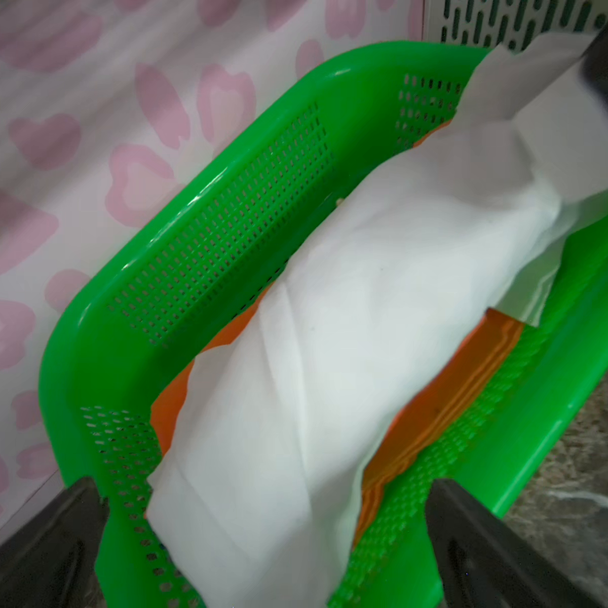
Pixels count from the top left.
Horizontally in the frame, is the white fabric shorts @ [368, 316] to the right or left of the hand?
=> right
gripper left of the folded bright orange cloth @ [463, 379]? (yes/no)
=> yes
